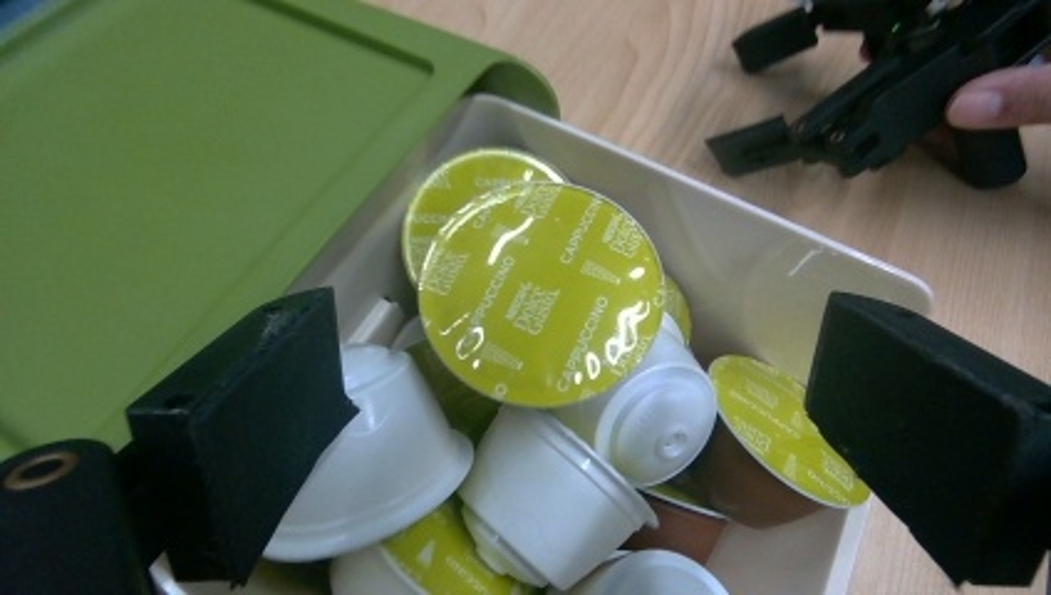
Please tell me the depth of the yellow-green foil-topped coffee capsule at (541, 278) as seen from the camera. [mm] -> Roughly 116 mm
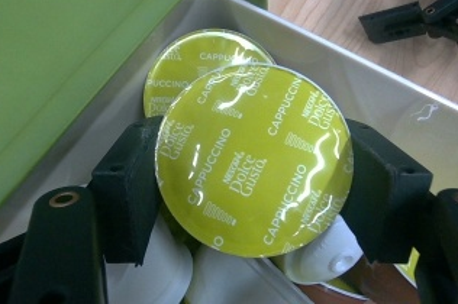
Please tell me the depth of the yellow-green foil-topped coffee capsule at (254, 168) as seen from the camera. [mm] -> Roughly 72 mm
